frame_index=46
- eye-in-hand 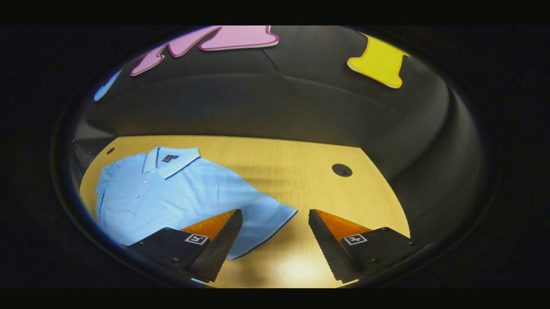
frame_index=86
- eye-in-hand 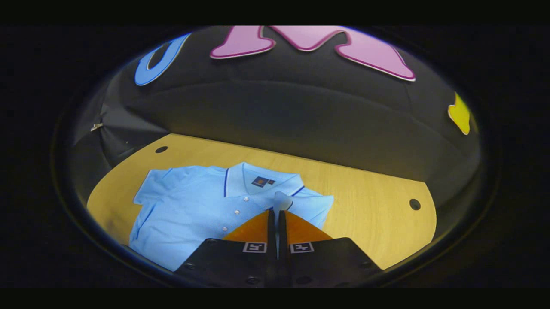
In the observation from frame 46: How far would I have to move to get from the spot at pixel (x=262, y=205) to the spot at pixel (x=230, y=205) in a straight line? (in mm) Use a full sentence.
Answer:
The segment joining the spot at pixel (x=262, y=205) and the spot at pixel (x=230, y=205) has a length of 52 millimetres.
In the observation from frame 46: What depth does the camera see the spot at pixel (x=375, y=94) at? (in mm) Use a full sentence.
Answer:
The camera is separated from the spot at pixel (x=375, y=94) by 252 millimetres.
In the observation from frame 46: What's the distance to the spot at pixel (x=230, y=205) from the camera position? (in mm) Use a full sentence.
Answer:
From the lens, the spot at pixel (x=230, y=205) is about 213 millimetres away.
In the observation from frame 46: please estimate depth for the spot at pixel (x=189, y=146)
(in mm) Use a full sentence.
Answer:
The distance between the lens and the spot at pixel (x=189, y=146) is 348 millimetres.
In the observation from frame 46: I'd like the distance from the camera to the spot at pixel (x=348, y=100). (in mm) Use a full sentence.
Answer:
The scene depth at the spot at pixel (x=348, y=100) is 284 millimetres.
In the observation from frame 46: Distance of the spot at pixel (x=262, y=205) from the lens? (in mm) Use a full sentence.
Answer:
Along the camera's viewing axis, the spot at pixel (x=262, y=205) is 219 millimetres out.
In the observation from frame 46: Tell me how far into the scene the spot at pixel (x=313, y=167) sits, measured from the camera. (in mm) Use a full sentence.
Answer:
The estimated depth of the spot at pixel (x=313, y=167) from the camera is 309 millimetres.
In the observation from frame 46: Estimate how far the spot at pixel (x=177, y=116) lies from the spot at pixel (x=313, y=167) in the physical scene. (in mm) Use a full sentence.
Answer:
The spot at pixel (x=313, y=167) and the spot at pixel (x=177, y=116) sit about 430 millimetres from each other.
